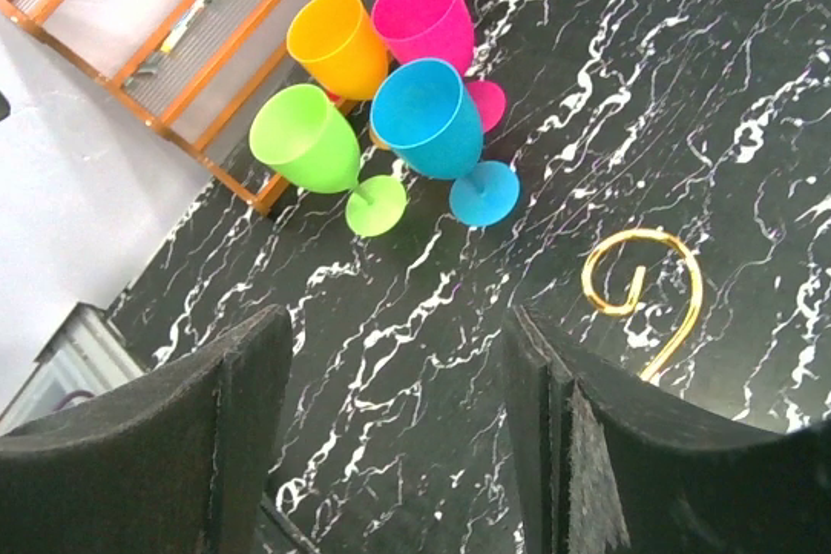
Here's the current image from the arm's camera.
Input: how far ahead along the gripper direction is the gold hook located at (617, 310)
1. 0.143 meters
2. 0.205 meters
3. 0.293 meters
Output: 2
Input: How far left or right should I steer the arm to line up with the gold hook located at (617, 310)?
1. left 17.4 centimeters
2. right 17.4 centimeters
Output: 2
